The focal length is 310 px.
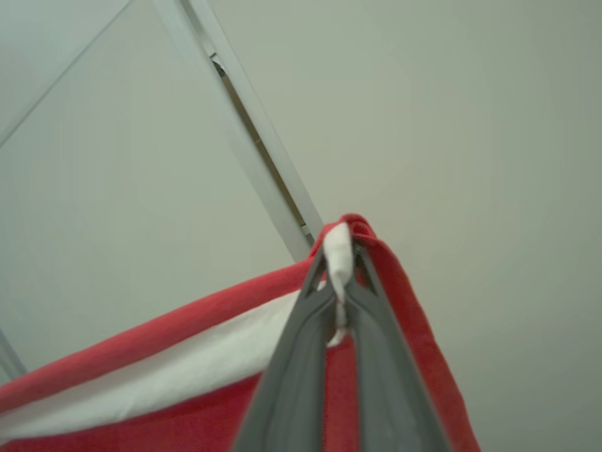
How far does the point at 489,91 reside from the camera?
0.415 m

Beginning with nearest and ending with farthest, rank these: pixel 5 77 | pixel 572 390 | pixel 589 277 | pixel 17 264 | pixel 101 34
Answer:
1. pixel 589 277
2. pixel 572 390
3. pixel 101 34
4. pixel 5 77
5. pixel 17 264

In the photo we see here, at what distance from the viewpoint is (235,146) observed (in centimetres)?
56.8

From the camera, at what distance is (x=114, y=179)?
2.205 feet

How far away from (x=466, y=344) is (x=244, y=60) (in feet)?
2.011

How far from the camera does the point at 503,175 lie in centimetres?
43.0

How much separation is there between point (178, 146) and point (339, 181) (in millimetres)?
317

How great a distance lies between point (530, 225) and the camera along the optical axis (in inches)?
16.94

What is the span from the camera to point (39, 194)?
75.6 cm

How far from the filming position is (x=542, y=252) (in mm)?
431

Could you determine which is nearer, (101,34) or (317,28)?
(317,28)

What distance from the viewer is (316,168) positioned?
53.0cm

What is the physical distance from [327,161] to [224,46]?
0.854 ft

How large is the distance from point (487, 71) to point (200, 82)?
1.528ft

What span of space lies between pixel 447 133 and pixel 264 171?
0.313m

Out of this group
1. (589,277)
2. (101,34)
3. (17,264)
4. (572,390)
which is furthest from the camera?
(17,264)

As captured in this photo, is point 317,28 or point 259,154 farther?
point 259,154

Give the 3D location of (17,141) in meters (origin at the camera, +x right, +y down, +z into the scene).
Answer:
(-0.648, -0.194, 0.741)

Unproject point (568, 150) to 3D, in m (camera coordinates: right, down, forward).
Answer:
(0.377, -0.107, 0.395)

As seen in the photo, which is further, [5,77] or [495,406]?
[5,77]

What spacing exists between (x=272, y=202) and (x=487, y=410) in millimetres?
534

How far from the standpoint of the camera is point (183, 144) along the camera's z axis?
23.61 inches

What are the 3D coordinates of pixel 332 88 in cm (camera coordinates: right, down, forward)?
(5.0, -22.1, 49.2)
